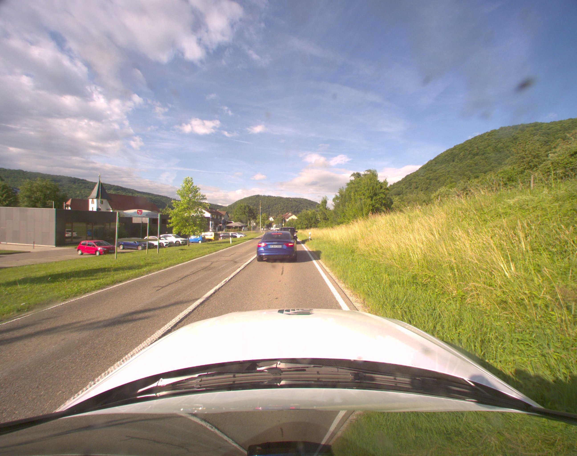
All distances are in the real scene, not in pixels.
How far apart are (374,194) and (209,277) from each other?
1127 inches

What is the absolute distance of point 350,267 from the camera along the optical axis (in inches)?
275

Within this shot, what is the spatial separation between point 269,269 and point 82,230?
38.4 m

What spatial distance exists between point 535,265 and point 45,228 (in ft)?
147

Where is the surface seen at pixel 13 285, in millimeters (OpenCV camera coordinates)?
(-9471, 1957, 7330)

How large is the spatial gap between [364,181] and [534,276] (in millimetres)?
32600

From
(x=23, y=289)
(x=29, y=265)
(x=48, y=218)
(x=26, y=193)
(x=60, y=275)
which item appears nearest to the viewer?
(x=23, y=289)

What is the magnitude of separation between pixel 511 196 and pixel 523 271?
528 centimetres

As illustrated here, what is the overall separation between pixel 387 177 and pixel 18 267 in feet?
130

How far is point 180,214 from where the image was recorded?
79.3 ft

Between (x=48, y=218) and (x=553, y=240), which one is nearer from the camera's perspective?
(x=553, y=240)

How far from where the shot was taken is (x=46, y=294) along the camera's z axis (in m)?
6.27

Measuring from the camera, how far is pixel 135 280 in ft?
21.2

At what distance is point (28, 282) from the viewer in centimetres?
762

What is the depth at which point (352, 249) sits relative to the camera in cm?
1191

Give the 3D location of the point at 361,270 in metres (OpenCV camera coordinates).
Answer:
(2.05, 1.28, 6.42)

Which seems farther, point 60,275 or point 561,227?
point 60,275

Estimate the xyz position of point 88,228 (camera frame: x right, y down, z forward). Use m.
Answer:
(-30.97, 0.29, 32.68)

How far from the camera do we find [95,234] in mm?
33691

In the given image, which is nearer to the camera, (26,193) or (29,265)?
(29,265)

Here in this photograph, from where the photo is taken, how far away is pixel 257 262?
960 centimetres

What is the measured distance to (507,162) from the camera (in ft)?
149

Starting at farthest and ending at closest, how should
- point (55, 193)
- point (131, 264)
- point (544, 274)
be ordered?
1. point (55, 193)
2. point (131, 264)
3. point (544, 274)
